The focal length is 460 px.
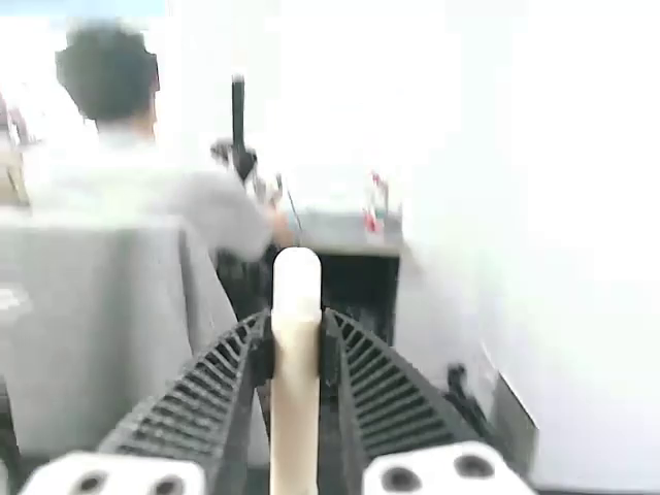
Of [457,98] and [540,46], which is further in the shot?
[457,98]

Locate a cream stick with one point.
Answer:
(296, 278)

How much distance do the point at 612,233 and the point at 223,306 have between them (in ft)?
2.28

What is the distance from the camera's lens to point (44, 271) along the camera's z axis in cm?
65.8

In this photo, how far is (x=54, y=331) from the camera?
666 millimetres

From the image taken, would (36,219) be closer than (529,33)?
Yes

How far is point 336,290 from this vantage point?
5.997 ft

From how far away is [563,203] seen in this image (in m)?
0.99

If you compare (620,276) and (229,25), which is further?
(229,25)

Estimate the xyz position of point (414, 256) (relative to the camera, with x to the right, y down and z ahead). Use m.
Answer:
(0.288, 0.032, 1.745)

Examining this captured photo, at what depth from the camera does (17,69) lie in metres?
1.98

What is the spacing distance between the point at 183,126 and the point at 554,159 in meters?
1.48

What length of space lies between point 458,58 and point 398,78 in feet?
1.05

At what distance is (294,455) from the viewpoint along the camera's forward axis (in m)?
0.14

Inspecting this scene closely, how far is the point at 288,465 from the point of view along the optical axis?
0.462 ft

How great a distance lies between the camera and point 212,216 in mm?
982

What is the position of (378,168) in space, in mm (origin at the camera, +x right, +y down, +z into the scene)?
(169, -322, 1886)
